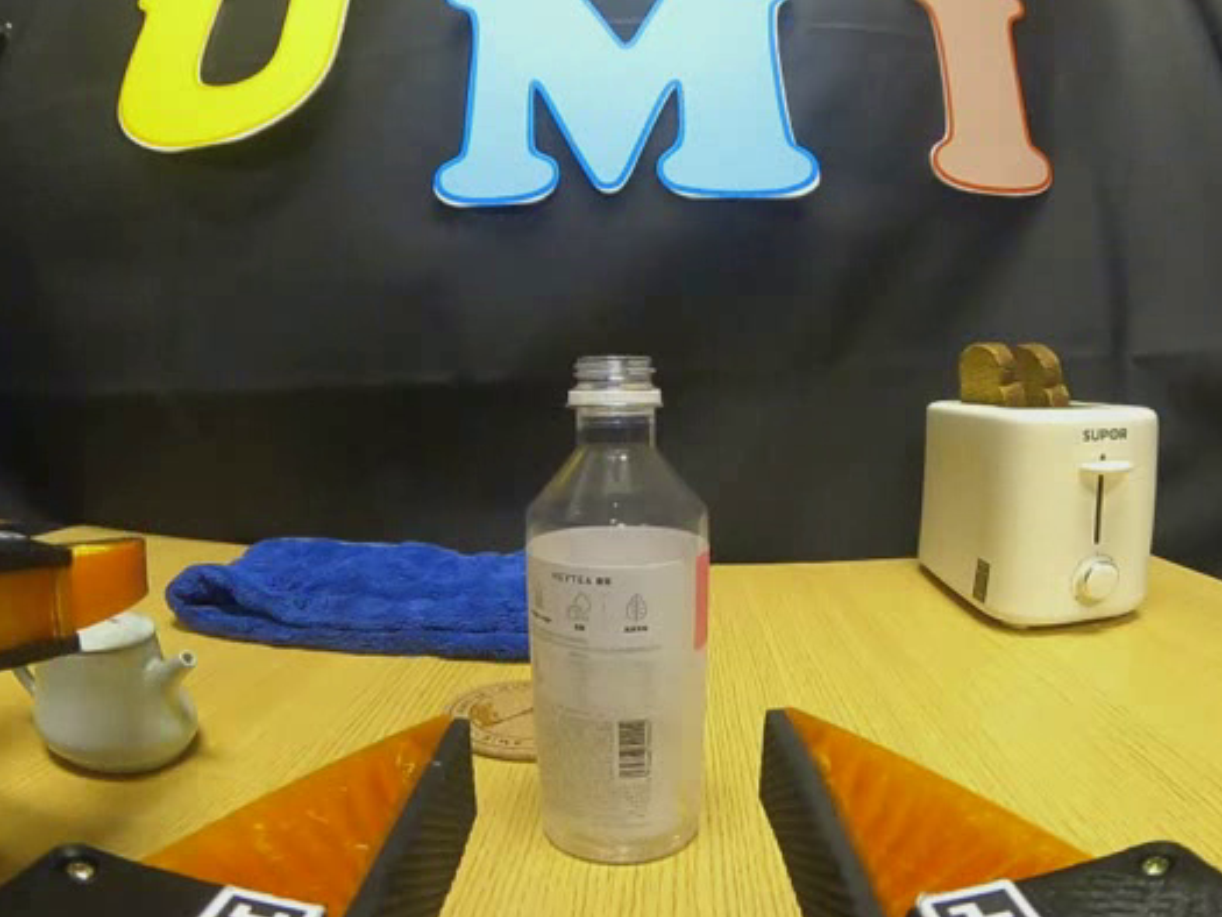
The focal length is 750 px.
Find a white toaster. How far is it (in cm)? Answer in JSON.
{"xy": [1036, 489], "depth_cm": 41.0}
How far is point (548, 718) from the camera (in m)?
0.218
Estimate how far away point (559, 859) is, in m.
0.219
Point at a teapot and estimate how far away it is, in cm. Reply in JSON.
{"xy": [105, 694], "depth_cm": 24.0}
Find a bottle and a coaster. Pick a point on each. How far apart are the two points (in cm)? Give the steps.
Bottle: at (613, 520), depth: about 21.0 cm
Coaster: at (499, 706), depth: about 36.0 cm
Difference across the image: about 15.4 cm
Depth difference = 36.0 - 21.0 = 15.0 cm
Total distance = sqrt(difference across the image^2 + depth difference^2) = sqrt(15.4^2 + 15.0^2) = 21.5 cm
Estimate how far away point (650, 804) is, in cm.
21.1
